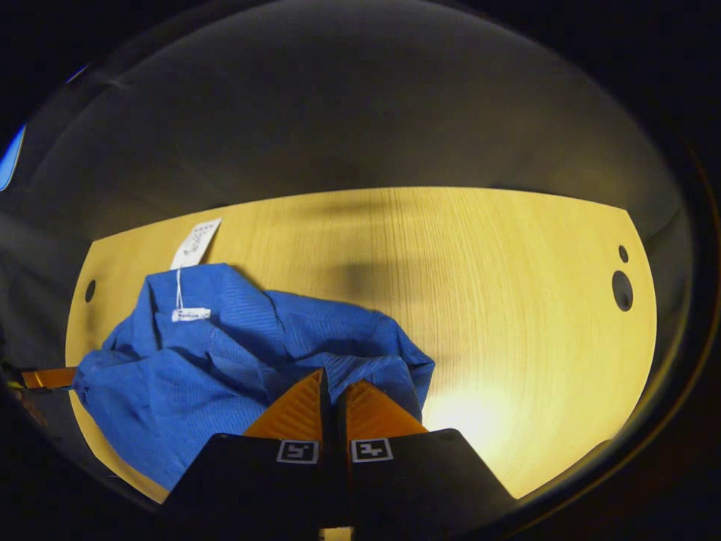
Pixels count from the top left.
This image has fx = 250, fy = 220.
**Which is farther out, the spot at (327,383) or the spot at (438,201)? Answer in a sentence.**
That's the spot at (438,201).

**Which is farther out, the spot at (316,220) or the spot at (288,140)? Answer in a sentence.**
That's the spot at (316,220).

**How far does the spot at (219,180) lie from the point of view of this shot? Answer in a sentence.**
The camera is 0.212 m from the spot at (219,180).

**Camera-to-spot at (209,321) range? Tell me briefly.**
Somewhere near 0.185 m.

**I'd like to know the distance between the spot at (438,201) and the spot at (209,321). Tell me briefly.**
roughly 0.268 m

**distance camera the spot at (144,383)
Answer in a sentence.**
Its depth is about 0.149 m.

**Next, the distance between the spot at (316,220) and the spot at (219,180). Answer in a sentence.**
The distance is about 0.122 m.

